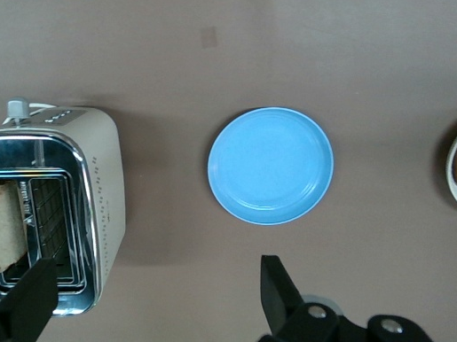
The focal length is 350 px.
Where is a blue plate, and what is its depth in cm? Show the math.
Pixel: (271, 166)
Endpoints: (207, 166), (334, 166)
Span in pixels = 334 - 207 = 127 px
Real span ≈ 20.1 cm
Distance = focal length × real span / span in pixels = 350 × 20.1 / 127 = 55.4 cm
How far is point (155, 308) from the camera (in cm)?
64.6
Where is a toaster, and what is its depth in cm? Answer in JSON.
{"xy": [97, 192], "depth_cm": 41.8}
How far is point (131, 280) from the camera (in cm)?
63.1
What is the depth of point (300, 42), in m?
0.521
